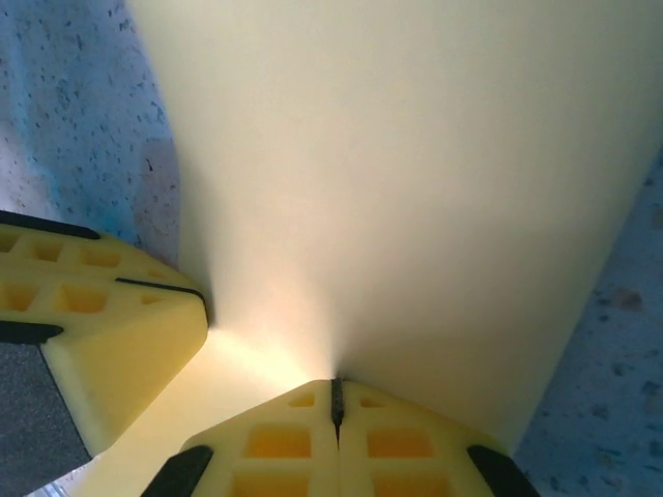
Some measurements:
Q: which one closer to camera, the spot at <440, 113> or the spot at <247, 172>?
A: the spot at <440, 113>
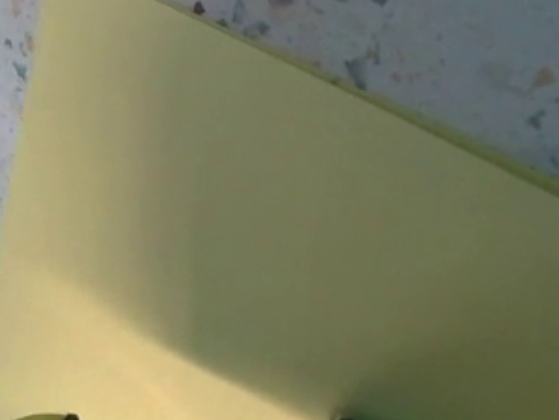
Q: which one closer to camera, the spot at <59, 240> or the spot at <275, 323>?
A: the spot at <275, 323>
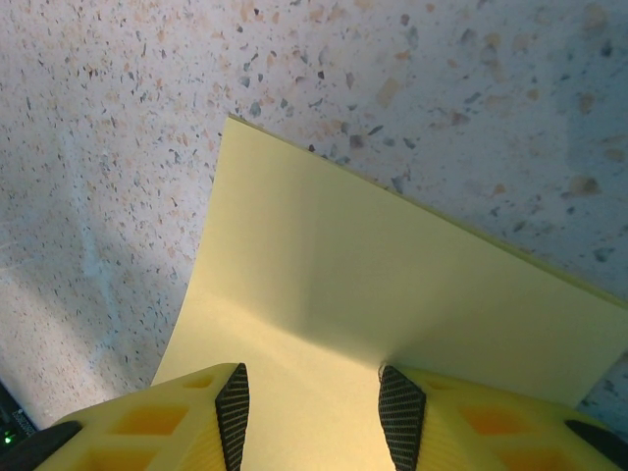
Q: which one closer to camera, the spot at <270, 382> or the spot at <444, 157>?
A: the spot at <444, 157>
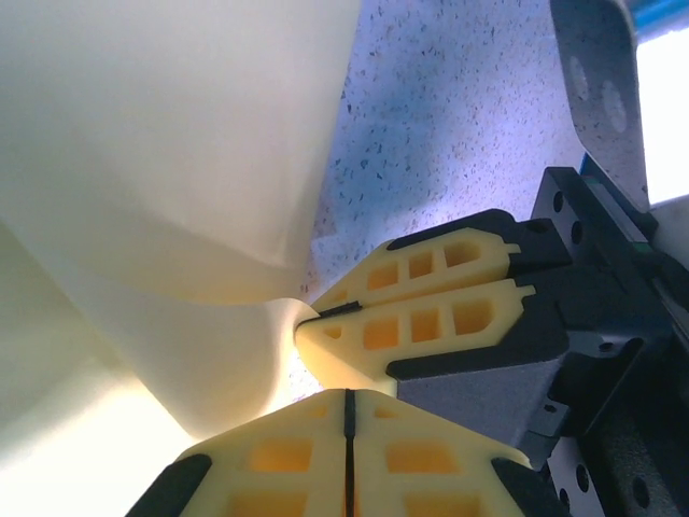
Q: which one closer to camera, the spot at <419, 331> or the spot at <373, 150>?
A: the spot at <419, 331>
